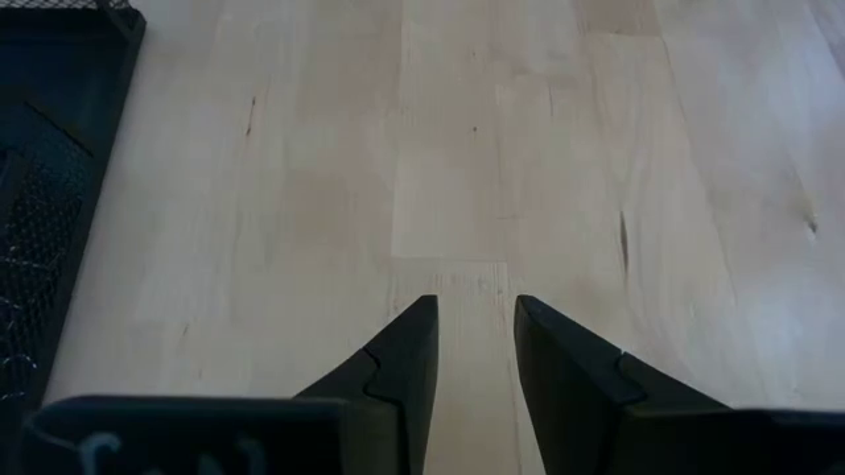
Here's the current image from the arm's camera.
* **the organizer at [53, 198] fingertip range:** 0.15 m
